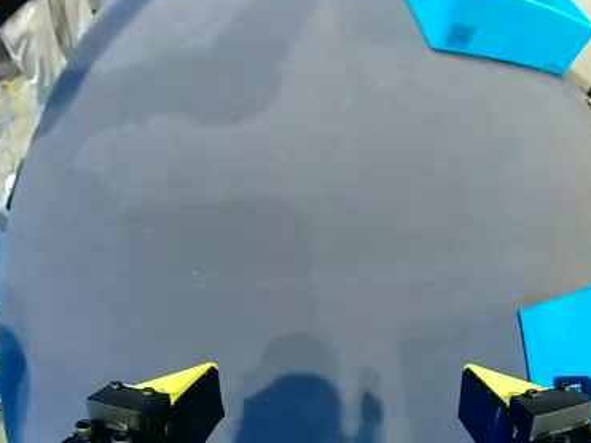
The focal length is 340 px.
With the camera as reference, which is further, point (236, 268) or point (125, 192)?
point (125, 192)

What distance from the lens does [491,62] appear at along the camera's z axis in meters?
0.452

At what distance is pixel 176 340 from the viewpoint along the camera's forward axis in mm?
296

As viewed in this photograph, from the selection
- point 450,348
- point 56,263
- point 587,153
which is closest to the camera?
point 450,348

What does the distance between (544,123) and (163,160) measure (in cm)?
54.6

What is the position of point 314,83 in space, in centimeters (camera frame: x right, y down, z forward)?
(2.1, -18.2, 41.6)

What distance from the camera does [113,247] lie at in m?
0.333

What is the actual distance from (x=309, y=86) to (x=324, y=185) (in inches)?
5.90

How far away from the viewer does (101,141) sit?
1.282 feet

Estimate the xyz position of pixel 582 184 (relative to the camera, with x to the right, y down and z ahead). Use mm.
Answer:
(419, -67, 362)

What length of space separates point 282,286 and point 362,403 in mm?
135

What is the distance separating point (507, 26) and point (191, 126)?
1.595 feet

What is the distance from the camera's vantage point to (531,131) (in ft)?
1.295

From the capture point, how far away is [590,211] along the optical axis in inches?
13.57

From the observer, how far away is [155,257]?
0.328 metres

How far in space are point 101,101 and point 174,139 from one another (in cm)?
17.2

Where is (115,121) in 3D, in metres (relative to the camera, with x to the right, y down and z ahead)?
(-0.251, -0.139, 0.402)

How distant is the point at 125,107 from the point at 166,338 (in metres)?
0.317

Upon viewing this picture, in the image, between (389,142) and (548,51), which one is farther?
(548,51)

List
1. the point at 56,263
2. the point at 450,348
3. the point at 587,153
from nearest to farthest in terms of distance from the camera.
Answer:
the point at 450,348 < the point at 56,263 < the point at 587,153

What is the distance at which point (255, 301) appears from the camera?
309 millimetres

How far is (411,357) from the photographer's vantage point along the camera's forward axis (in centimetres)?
28.5

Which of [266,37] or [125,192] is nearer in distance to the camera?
[125,192]
